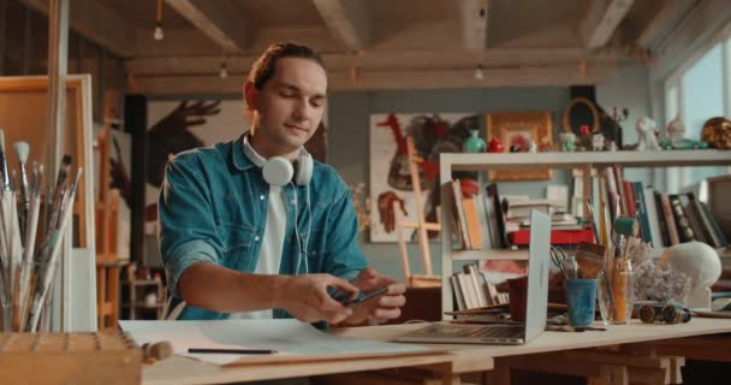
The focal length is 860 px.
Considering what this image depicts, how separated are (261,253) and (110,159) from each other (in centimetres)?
664

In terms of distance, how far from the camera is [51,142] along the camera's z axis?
8.64ft

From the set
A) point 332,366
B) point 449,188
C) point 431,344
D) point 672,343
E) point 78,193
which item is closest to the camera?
point 332,366

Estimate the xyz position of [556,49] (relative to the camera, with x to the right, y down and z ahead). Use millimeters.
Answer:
(1771, -1324, 7980)

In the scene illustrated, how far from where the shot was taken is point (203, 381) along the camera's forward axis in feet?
3.38

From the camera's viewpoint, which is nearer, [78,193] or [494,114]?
[78,193]

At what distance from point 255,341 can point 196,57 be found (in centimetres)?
726

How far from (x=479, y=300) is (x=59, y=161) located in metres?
2.15

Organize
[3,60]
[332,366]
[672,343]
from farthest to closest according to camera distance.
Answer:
[3,60] > [672,343] > [332,366]

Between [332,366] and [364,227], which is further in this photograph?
[364,227]

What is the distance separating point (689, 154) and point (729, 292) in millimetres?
1213

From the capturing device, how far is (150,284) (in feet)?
27.4

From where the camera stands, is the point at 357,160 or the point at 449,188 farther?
the point at 357,160

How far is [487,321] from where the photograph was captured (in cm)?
180

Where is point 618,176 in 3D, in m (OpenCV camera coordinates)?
(1.18, -0.08, 3.99)

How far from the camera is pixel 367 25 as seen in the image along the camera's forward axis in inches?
316

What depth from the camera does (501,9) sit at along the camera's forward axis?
7.61m

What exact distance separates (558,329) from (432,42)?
22.0 ft

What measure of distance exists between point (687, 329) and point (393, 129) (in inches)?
268

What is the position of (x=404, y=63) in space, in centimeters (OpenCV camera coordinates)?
(38, -125, 830)

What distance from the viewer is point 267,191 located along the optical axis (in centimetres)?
189

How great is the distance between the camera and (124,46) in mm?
8242

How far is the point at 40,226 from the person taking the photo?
253 centimetres
